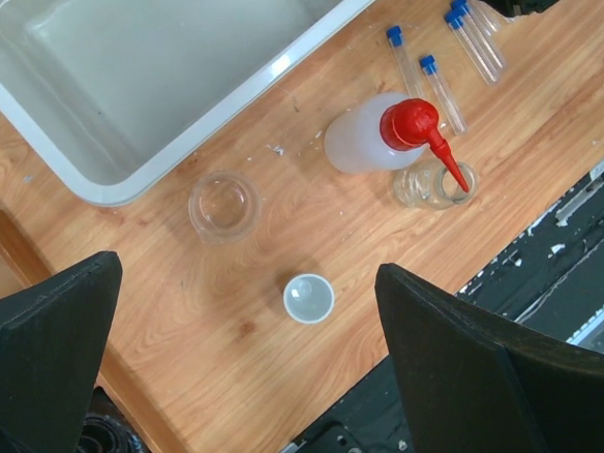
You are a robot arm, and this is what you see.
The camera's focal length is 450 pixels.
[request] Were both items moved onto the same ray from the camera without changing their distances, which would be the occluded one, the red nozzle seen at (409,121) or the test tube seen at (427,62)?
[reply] The test tube
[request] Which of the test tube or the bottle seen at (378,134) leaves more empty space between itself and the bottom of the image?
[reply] The test tube
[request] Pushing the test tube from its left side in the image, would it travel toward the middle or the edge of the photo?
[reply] The edge
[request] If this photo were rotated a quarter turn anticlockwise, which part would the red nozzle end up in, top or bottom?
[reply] Top
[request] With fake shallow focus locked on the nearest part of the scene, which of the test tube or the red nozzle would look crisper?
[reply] The red nozzle
